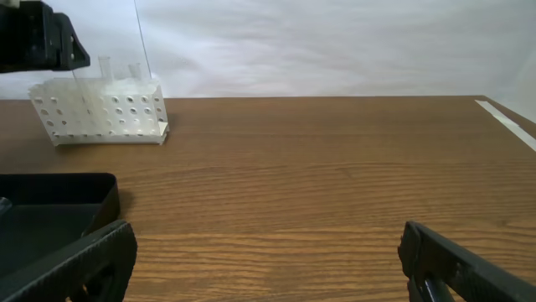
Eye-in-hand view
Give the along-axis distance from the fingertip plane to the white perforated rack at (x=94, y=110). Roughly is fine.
roughly 30 cm

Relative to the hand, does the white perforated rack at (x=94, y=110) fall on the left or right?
left

